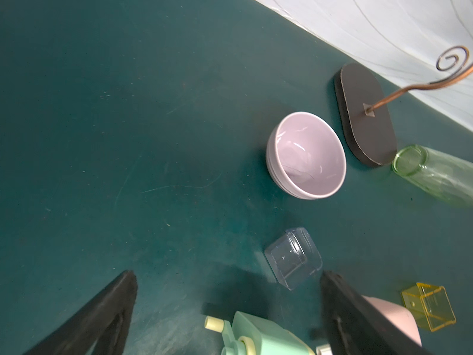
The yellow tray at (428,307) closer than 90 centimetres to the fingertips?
yes

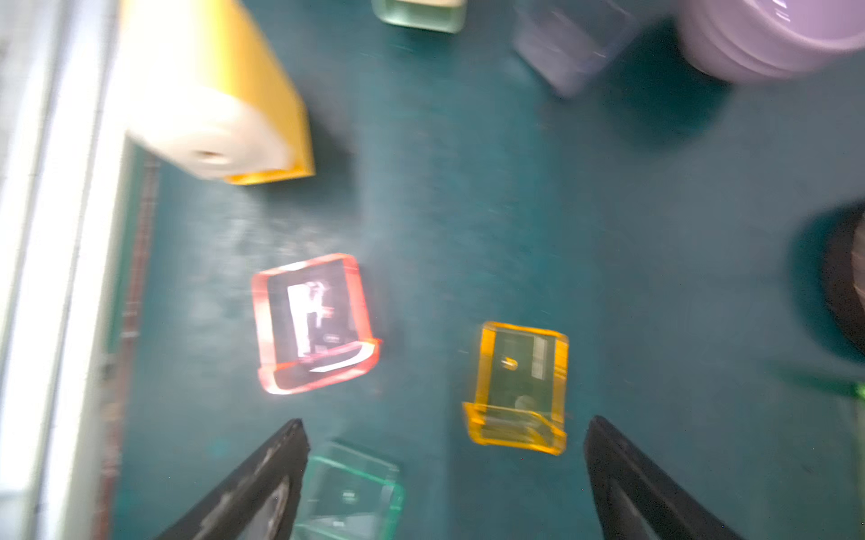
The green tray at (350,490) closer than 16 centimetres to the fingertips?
yes

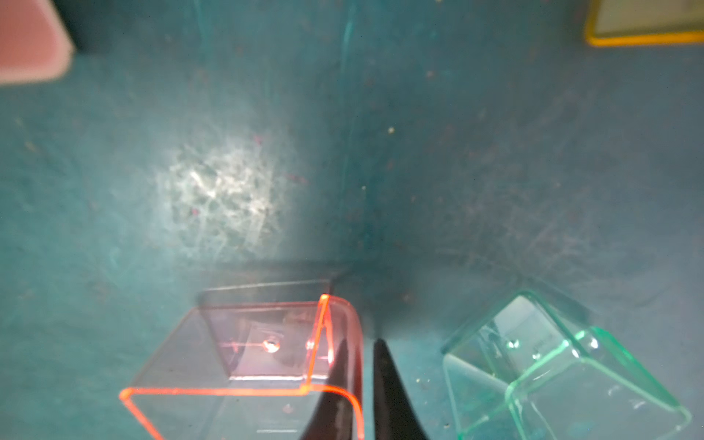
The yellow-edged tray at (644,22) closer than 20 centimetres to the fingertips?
yes

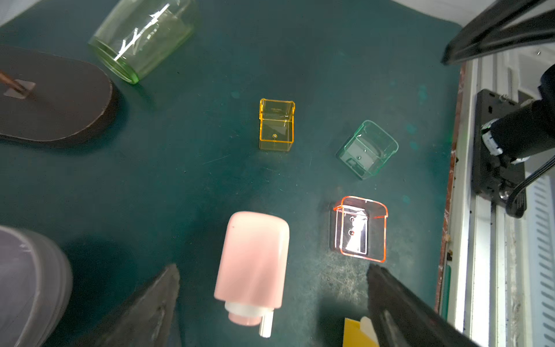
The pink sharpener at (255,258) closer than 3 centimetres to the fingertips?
no

